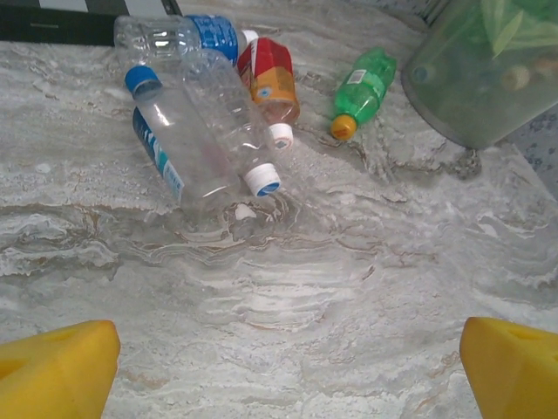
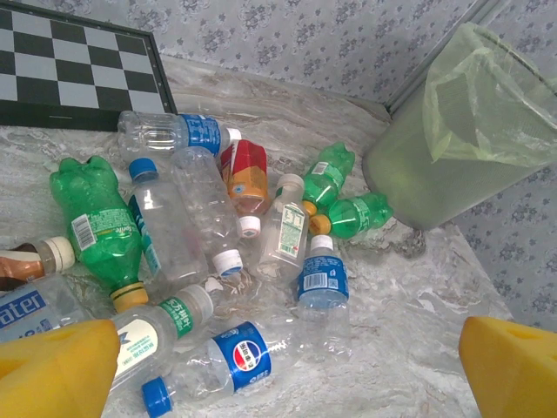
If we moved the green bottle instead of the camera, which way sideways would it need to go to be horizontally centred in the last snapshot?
Right

